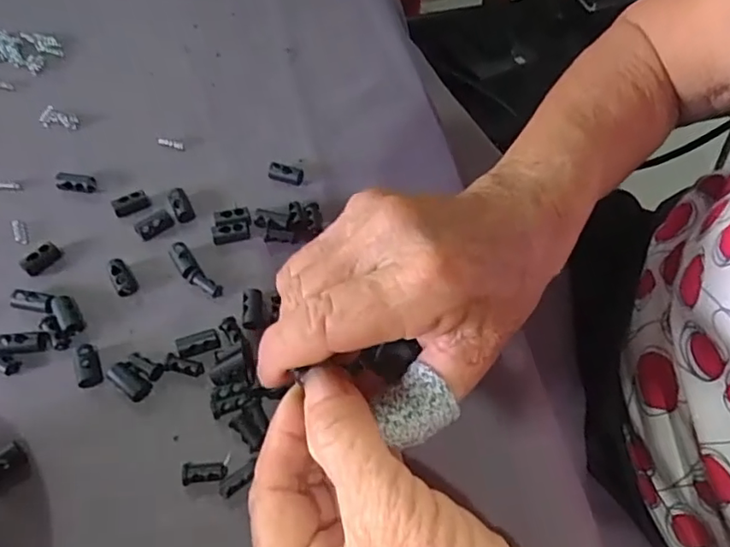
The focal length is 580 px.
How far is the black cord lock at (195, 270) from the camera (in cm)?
28.2
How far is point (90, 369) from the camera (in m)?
0.249
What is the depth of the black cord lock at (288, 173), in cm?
31.9
